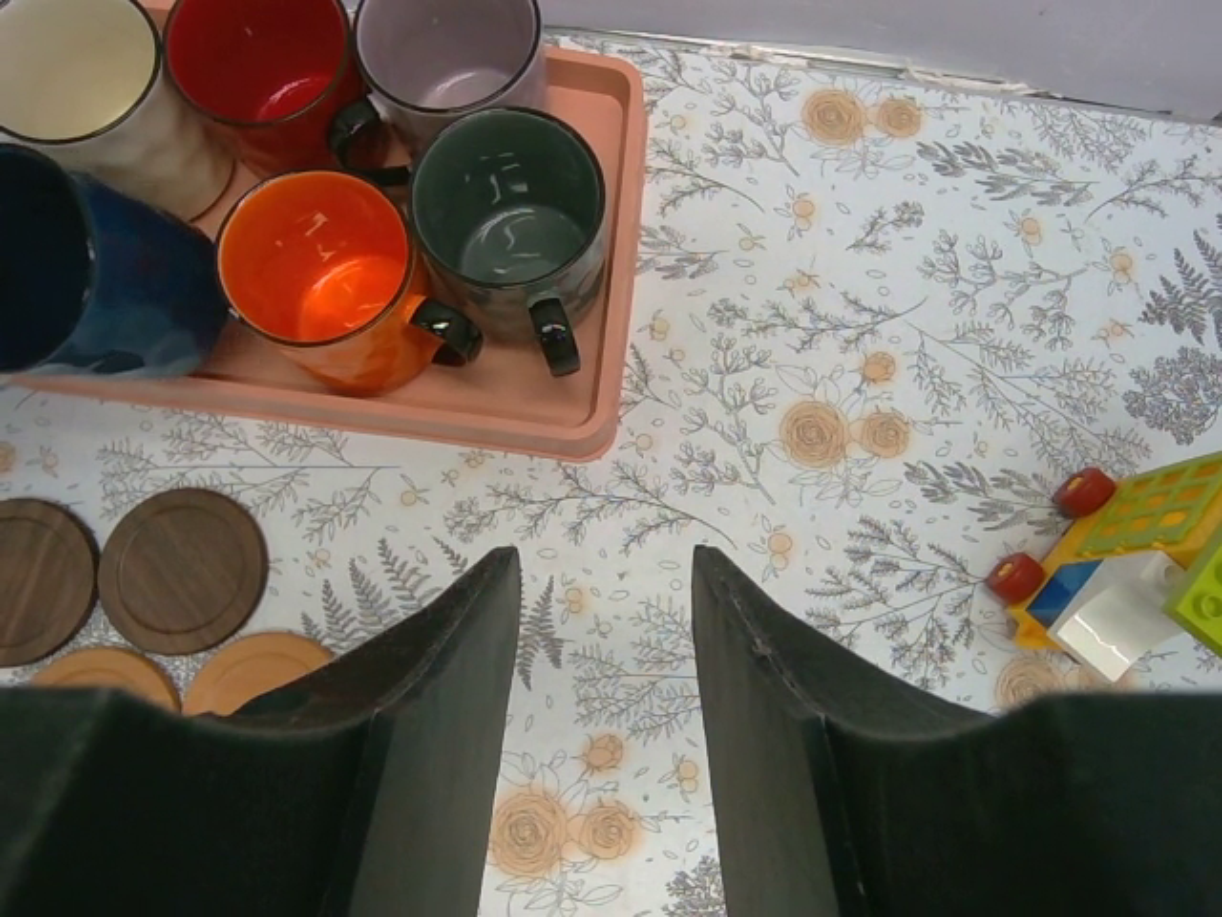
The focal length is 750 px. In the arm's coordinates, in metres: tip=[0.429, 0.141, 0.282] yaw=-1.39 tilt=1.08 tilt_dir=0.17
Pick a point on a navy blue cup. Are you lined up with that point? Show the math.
Navy blue cup: pixel (107, 281)
Going straight down, the gripper lands at: (608, 603)
Offset right in the picture ≈ -0.195 m
Offset up in the picture ≈ 0.119 m
Picture right, in the arm's axes = (cos(yaw), sin(yaw)) = (cos(-1.39), sin(-1.39)) = (0.180, -0.984)
Picture up, in the arm's axes = (-sin(yaw), cos(yaw)) = (0.984, 0.180)
Move = offset right * picture right + offset up * picture up = -0.195 * (0.180, -0.984) + 0.119 * (0.984, 0.180) = (0.082, 0.213) m
Goal = tip + move = (0.429, 0.141) + (0.082, 0.213) = (0.511, 0.354) m
Length of the move = sqrt(0.082^2 + 0.213^2) = 0.228 m
Lined up (within 0.02 m)? 0.228 >= 0.02, so no
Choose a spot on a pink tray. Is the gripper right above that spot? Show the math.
Pink tray: pixel (503, 402)
Going straight down, the gripper lands at: (608, 603)
Offset right in the picture ≈ -0.057 m
Offset up in the picture ≈ 0.108 m
Picture right, in the arm's axes = (cos(yaw), sin(yaw)) = (cos(-1.39), sin(-1.39)) = (0.180, -0.984)
Picture up, in the arm's axes = (-sin(yaw), cos(yaw)) = (0.984, 0.180)
Move = offset right * picture right + offset up * picture up = -0.057 * (0.180, -0.984) + 0.108 * (0.984, 0.180) = (0.096, 0.076) m
Goal = tip + move = (0.429, 0.141) + (0.096, 0.076) = (0.525, 0.217) m
Length of the move = sqrt(0.096^2 + 0.076^2) = 0.122 m
Lined up (within 0.02 m)? 0.122 >= 0.02, so no
